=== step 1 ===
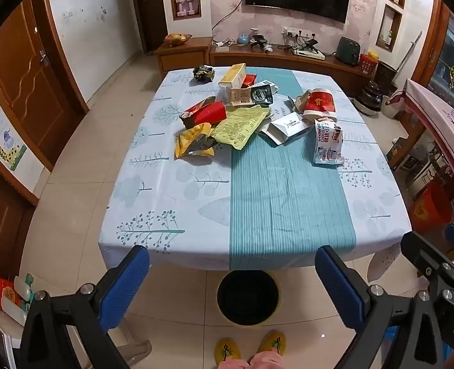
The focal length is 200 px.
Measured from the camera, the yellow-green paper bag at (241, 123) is 39.8 centimeters away.
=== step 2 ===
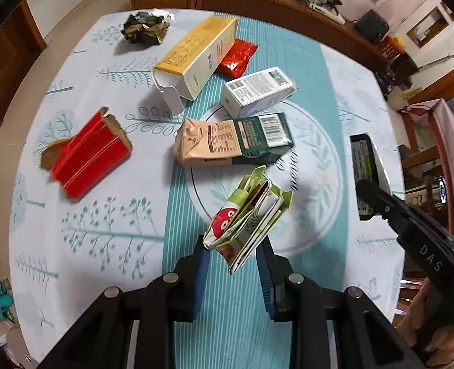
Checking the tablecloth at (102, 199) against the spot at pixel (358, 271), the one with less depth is the tablecloth at (102, 199).
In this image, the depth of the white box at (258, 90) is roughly 20.1 centimeters.
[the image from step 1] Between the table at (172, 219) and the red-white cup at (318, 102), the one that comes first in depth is the table.
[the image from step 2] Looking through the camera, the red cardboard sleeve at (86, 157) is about 15.0 centimeters away.
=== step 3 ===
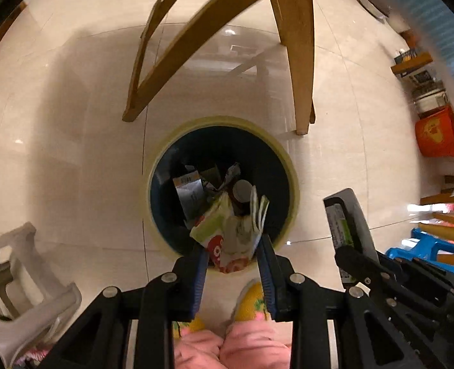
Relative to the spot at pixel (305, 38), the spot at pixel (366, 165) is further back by 44.9 centimeters.
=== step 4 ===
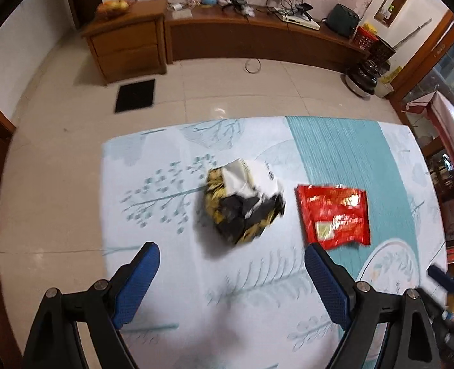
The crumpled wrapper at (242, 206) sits 15.6 centimeters from the camera.
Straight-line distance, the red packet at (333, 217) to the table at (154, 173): 21.0 centimeters.
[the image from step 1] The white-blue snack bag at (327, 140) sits 35.8 centimeters from the camera.
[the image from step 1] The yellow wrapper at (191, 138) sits 39.6 centimeters from the camera.
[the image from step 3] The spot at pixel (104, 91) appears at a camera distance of 47.7 centimeters.
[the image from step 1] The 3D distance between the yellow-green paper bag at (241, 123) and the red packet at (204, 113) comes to 8.6 centimeters.
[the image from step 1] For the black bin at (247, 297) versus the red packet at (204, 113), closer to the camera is the red packet.
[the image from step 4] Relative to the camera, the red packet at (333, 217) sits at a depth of 20.4 centimeters.
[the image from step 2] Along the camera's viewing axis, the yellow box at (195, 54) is 16.9 centimeters out.
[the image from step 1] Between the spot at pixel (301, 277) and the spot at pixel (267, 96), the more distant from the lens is the spot at pixel (301, 277).
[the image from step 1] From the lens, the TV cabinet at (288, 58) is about 150.7 centimeters away.
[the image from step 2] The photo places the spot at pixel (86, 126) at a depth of 14.7 centimeters.
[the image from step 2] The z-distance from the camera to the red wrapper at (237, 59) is 22.8 centimeters.
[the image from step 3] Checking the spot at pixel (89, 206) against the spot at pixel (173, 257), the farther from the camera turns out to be the spot at pixel (89, 206).
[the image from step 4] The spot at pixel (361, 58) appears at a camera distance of 123.2 centimeters.
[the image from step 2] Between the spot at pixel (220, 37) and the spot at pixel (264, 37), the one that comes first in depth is the spot at pixel (220, 37).
